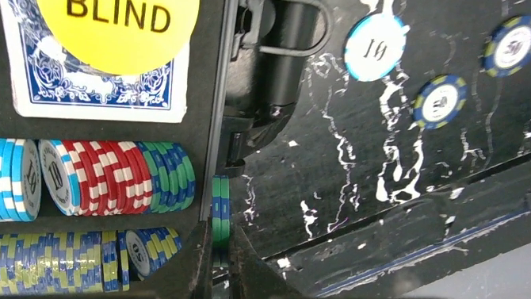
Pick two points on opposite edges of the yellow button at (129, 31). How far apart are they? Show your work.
Real span ≈ 4.5 cm
Edges: (52, 31), (192, 31)
Apparent span = 192 - 52 = 140 px
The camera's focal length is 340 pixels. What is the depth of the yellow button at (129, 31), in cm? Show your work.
Depth = focal length × real span / apparent span = 340 × 4.5 / 140 = 10.9 cm
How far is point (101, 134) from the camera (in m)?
0.151
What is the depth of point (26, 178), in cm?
14.5
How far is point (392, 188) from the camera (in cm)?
28.1
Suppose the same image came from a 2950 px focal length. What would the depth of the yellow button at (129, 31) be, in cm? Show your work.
Depth = focal length × real span / apparent span = 2950 × 4.5 / 140 = 94.8 cm
